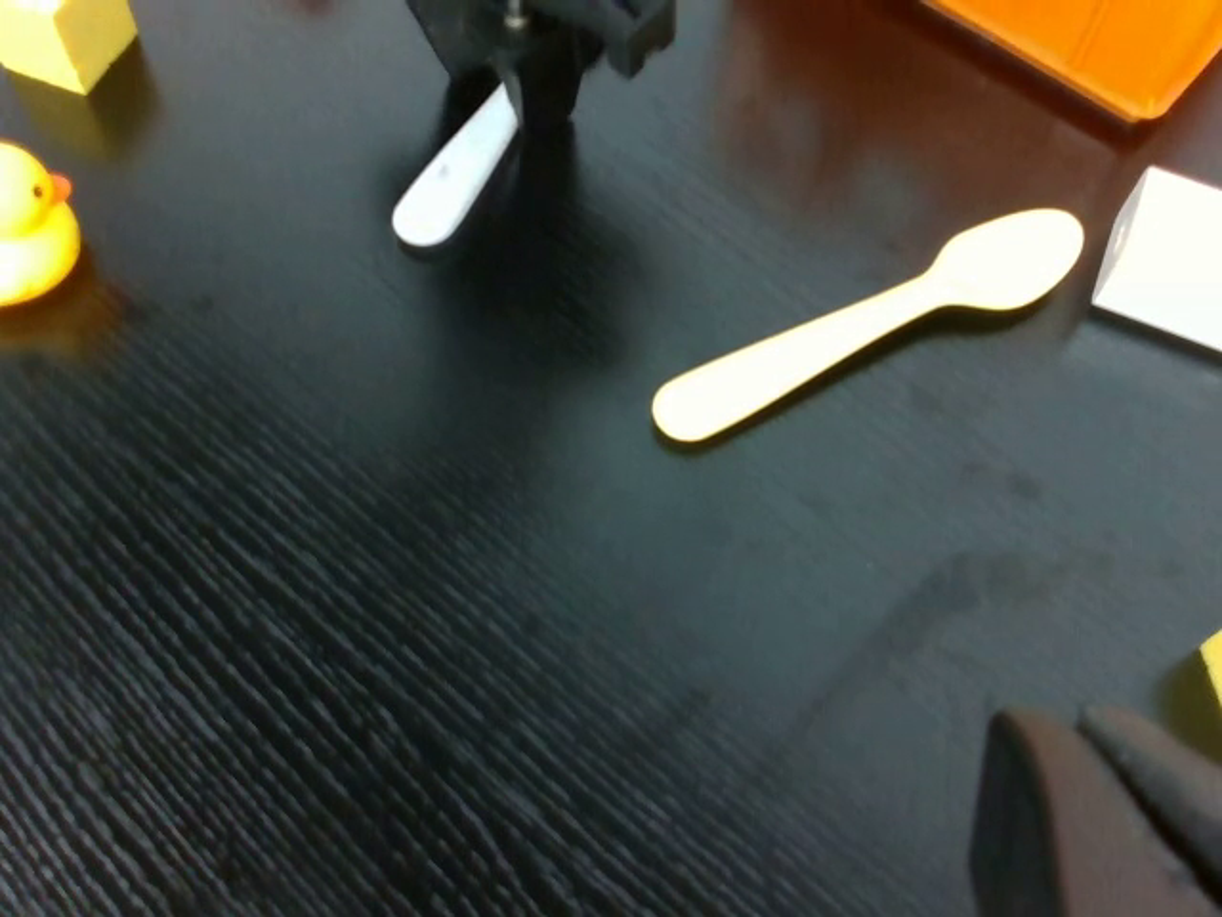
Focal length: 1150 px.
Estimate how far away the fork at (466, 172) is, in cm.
42.4
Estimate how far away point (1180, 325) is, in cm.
39.7
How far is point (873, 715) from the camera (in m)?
0.333
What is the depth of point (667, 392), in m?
0.375
